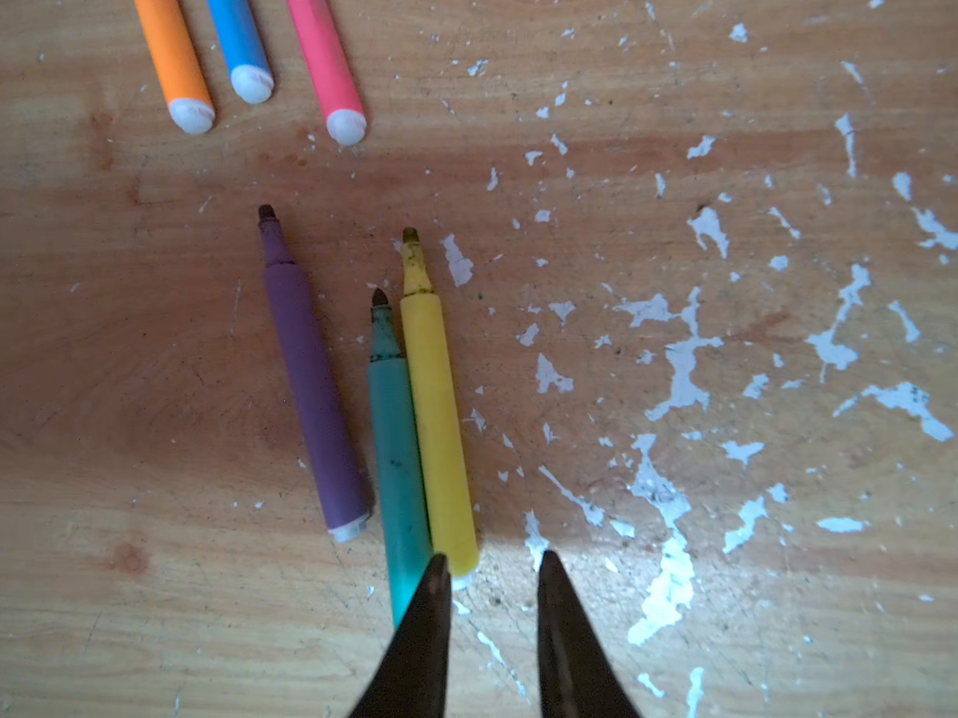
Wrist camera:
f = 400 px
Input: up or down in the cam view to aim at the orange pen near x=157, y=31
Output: up
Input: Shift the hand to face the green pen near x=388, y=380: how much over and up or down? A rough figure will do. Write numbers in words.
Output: left: three centimetres / up: one centimetre
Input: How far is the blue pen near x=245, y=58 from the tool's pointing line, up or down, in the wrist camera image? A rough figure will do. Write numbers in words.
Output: up: eleven centimetres
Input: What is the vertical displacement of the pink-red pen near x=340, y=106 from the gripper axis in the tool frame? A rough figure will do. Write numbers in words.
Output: up: ten centimetres
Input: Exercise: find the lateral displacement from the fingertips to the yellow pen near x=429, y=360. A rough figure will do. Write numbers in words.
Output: left: two centimetres
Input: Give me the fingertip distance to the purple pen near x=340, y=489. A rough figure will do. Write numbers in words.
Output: seven centimetres
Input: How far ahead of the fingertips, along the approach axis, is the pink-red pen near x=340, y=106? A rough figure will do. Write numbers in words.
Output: eleven centimetres
